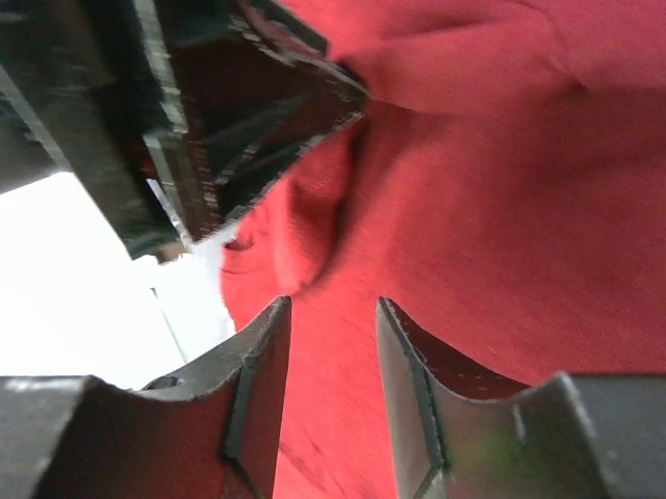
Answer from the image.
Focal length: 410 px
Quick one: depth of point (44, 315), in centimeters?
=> 54.4 centimeters, roughly.
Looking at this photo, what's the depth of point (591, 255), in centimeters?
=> That's 12.3 centimeters.
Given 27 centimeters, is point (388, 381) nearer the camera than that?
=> Yes
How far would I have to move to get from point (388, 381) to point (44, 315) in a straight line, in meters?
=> I'd say 0.593 meters.
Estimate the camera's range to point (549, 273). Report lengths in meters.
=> Its depth is about 0.133 meters.
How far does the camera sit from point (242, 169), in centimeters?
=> 13.2 centimeters from the camera.
